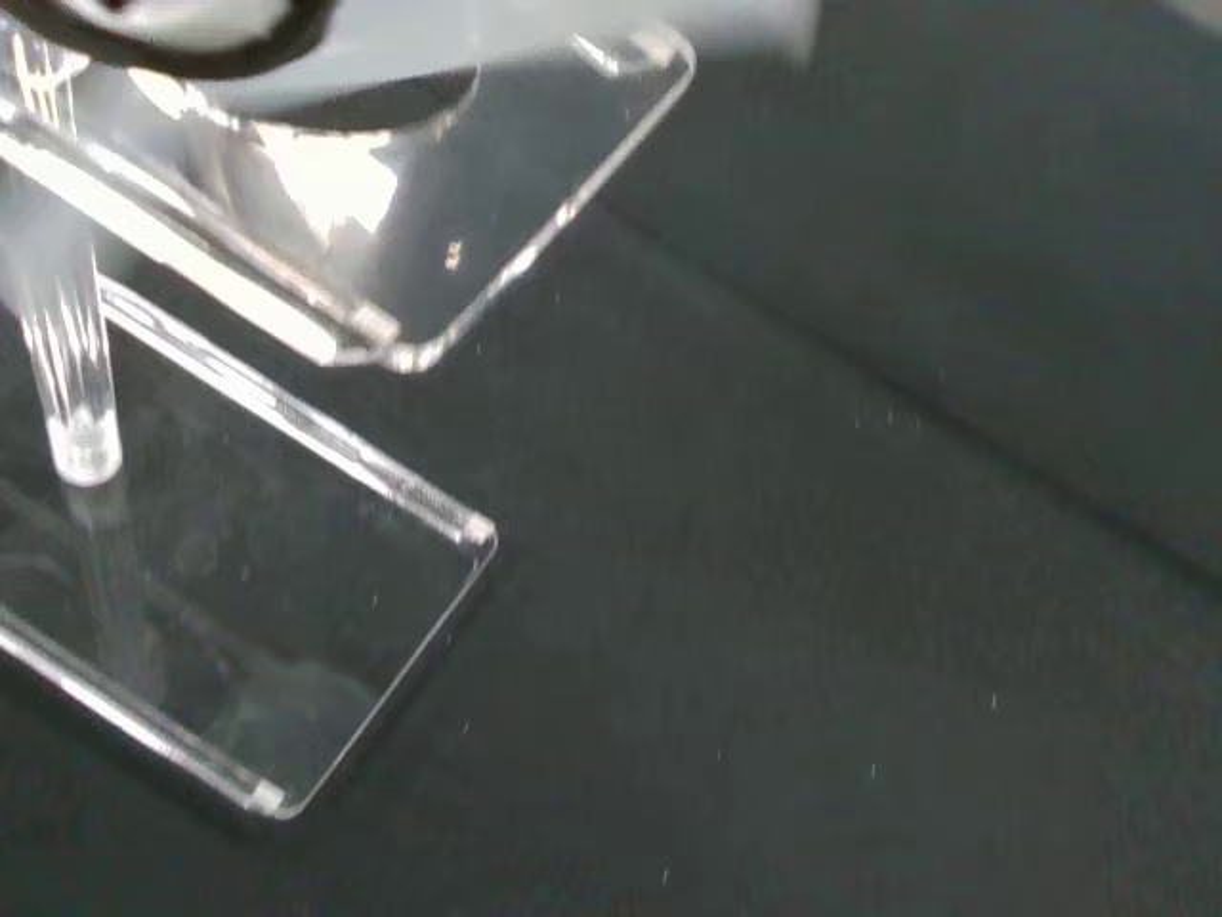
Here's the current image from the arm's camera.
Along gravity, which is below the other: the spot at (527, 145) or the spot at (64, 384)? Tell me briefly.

It's the spot at (64, 384).

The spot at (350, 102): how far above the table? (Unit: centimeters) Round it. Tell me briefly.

It's 19 cm up.

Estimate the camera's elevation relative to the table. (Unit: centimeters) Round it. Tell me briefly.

It's 30 cm up.

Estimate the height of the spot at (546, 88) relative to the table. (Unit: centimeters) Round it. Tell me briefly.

It's 19 cm up.

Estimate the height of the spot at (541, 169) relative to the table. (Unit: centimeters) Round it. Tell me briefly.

It's 19 cm up.

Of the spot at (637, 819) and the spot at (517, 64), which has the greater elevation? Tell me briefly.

It's the spot at (517, 64).

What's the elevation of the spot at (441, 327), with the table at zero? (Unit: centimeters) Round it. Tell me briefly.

Its height is 19 cm.

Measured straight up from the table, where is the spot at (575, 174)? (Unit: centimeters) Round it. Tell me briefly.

It's 19 cm up.

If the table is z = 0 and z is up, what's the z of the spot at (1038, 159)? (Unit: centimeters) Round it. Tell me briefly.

It's 0 cm up.

